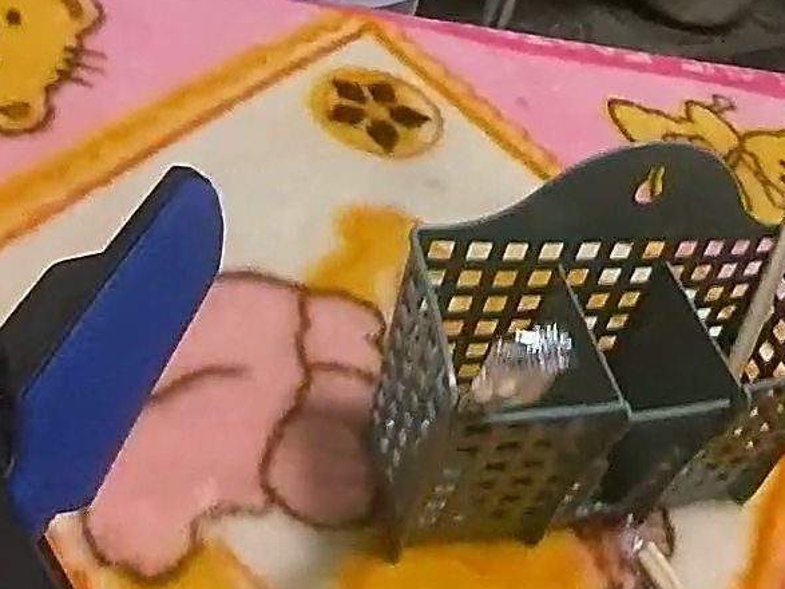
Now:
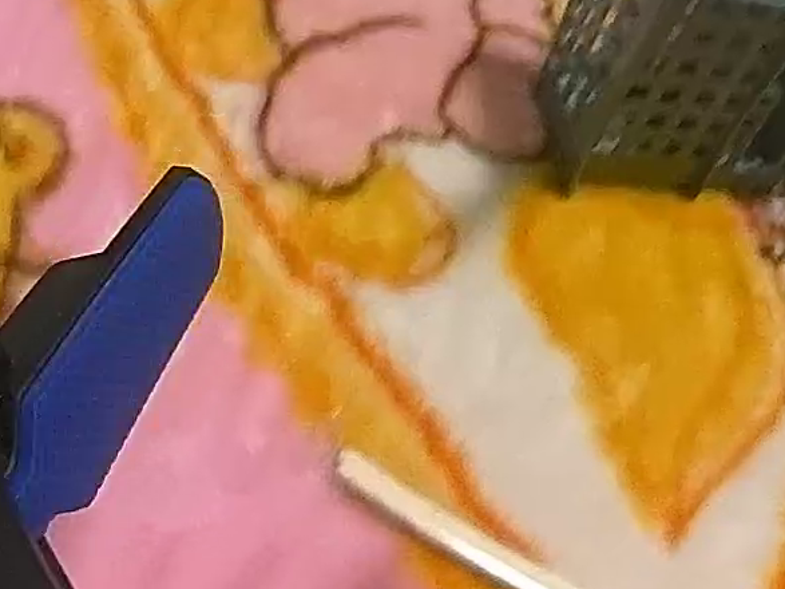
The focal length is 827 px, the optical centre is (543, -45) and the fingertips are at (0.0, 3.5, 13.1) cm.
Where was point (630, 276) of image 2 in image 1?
out of view
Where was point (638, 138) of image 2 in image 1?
[464, 504]
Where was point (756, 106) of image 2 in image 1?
[585, 474]
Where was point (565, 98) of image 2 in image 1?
[385, 464]
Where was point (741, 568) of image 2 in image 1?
out of view
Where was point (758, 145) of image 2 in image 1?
[600, 491]
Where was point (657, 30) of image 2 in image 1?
[450, 451]
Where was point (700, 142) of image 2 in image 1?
[530, 506]
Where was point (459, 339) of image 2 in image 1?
out of view
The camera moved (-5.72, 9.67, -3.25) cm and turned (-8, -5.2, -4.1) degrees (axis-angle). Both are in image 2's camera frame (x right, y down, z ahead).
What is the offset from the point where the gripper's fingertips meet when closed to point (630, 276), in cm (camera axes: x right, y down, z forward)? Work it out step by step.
Same point in image 1: out of view, so can't triangulate
Depth by eye ≈ 29.3 cm
Right of the camera ≈ 3.3 cm
Down from the camera ≈ 12.1 cm
Offset = (right, down, depth) − fingertips = (3.3, 12.1, 29.3) − (0.0, 3.5, 13.1) = (3.3, 8.6, 16.2) cm
Would closing now pinch that exact spot? no
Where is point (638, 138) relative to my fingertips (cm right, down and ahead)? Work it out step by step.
Same point in image 1: (464, 504)
Lens distortion: too large to triangulate
Depth by eye ≈ 31.6 cm
Right of the camera ≈ 3.7 cm
Down from the camera ≈ 7.2 cm
Offset = (right, down, depth) − fingertips = (3.7, 7.2, 31.6) − (0.0, 3.5, 13.1) = (3.7, 3.7, 18.5) cm
Would closing now pinch that exact spot? no
